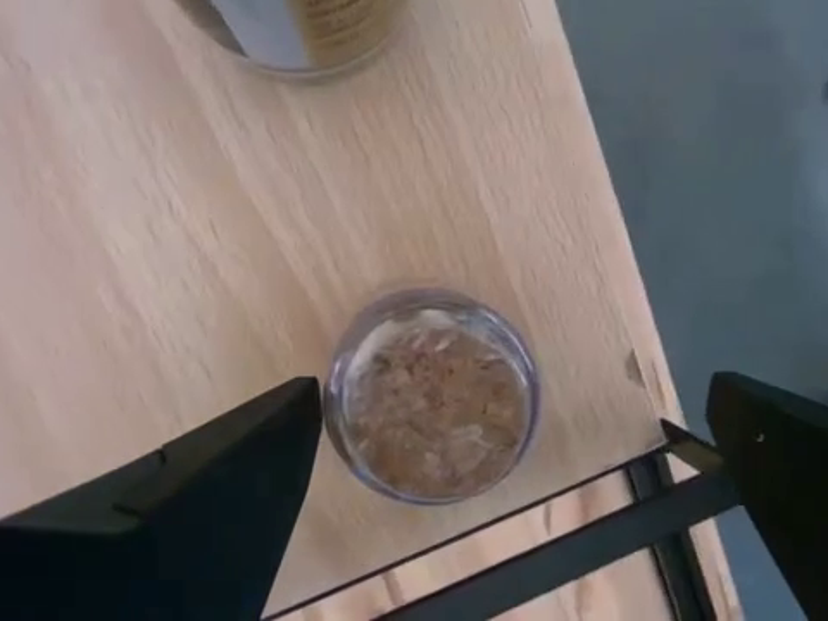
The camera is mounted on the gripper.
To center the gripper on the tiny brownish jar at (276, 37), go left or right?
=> left
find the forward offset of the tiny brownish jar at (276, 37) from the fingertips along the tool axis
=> Something like 2.2 cm.
